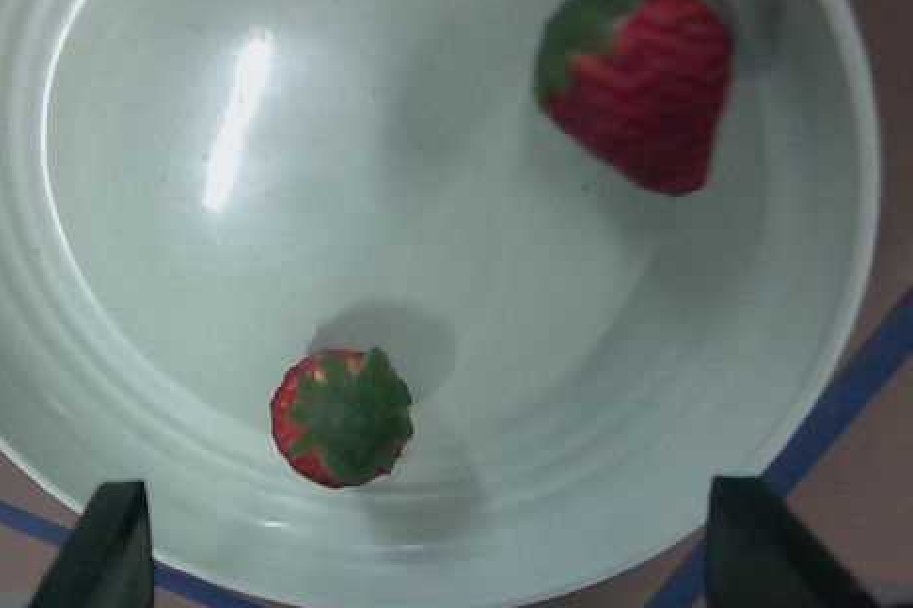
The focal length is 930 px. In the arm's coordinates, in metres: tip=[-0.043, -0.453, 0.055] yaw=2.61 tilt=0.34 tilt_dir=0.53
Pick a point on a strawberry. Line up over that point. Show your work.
Strawberry: at (340, 403)
Where the gripper would land: (457, 331)
Offset right in the image ≈ -0.022 m
Offset up in the image ≈ -0.007 m
Image right, in the arm's axes = (cos(yaw), sin(yaw)) = (cos(2.61), sin(2.61)) = (-0.862, 0.507)
Image up, in the arm's axes = (-sin(yaw), cos(yaw)) = (-0.507, -0.862)
Move = offset right * image right + offset up * image up = -0.022 * (-0.862, 0.507) + (-0.007) * (-0.507, -0.862) = (0.023, -0.005) m
Target = tip + move = (-0.043, -0.453) + (0.023, -0.005) = (-0.020, -0.458) m
Length of the move = sqrt(0.023^2 + (-0.005)^2) = 0.024 m
Lined up before the move (within 0.02 m)? 0.024 >= 0.02, so no
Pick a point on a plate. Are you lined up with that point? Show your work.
Plate: at (196, 127)
Where the gripper would land: (457, 331)
Offset right in the image ≈ -0.056 m
Offset up in the image ≈ 0.045 m
Image right, in the arm's axes = (cos(yaw), sin(yaw)) = (cos(2.61), sin(2.61)) = (-0.862, 0.507)
Image up, in the arm's axes = (-sin(yaw), cos(yaw)) = (-0.507, -0.862)
Move = offset right * image right + offset up * image up = -0.056 * (-0.862, 0.507) + 0.045 * (-0.507, -0.862) = (0.025, -0.067) m
Target = tip + move = (-0.043, -0.453) + (0.025, -0.067) = (-0.018, -0.520) m
Length of the move = sqrt(0.025^2 + (-0.067)^2) = 0.072 m
Lined up (within 0.02 m)? 0.072 >= 0.02, so no
